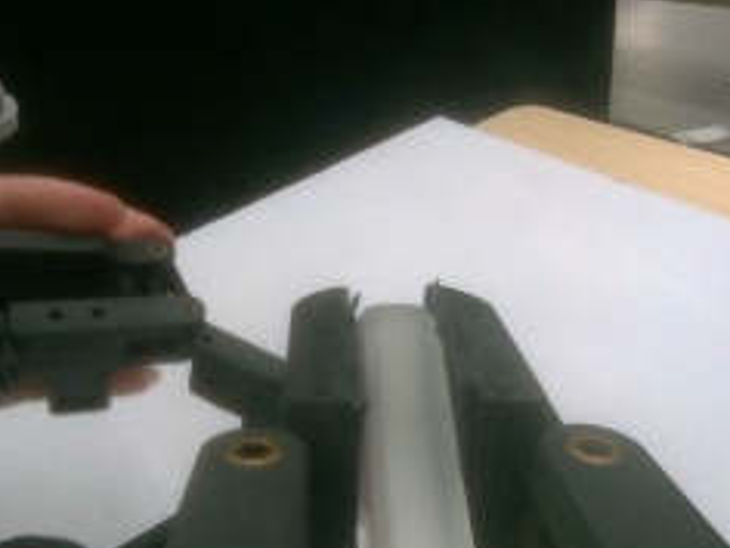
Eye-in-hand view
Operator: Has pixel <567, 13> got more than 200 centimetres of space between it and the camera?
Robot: No.
